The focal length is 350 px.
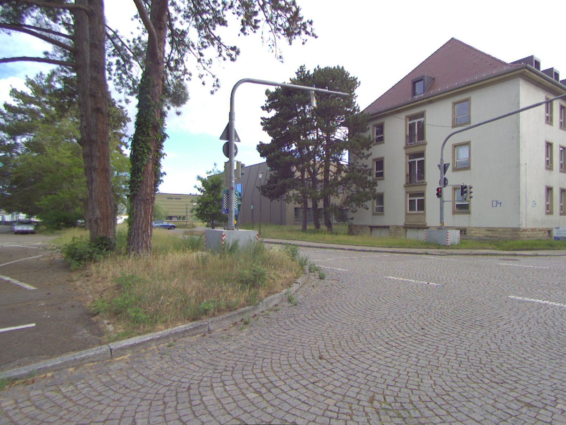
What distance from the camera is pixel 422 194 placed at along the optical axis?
32062mm

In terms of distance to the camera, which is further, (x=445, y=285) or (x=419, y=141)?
(x=419, y=141)

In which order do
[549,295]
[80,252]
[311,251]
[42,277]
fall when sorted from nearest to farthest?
[549,295] → [42,277] → [80,252] → [311,251]

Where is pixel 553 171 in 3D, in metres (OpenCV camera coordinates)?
(22.74, -3.34, 30.43)

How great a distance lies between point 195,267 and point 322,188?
24135 mm

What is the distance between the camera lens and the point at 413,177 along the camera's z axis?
1379 inches

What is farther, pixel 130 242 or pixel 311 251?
pixel 311 251

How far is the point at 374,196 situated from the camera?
121ft

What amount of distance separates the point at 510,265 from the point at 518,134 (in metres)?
19.3

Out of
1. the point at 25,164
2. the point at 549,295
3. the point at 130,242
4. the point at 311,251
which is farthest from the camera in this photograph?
the point at 25,164

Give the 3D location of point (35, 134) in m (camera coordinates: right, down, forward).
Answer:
(-26.30, -8.03, 35.95)

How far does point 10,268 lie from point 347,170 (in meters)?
28.2

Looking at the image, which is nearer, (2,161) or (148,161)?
(148,161)

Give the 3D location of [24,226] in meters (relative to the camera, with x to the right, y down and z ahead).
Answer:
(-25.70, 1.28, 33.39)

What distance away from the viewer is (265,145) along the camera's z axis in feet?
113

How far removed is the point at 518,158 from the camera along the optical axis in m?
26.4

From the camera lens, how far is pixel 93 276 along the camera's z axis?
7.44 m

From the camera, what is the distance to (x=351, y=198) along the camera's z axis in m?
31.4

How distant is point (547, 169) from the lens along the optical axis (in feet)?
97.2

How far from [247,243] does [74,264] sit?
4.61 m

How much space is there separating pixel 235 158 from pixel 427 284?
24.7 ft

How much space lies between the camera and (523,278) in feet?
29.8

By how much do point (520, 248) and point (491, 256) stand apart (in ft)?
21.2
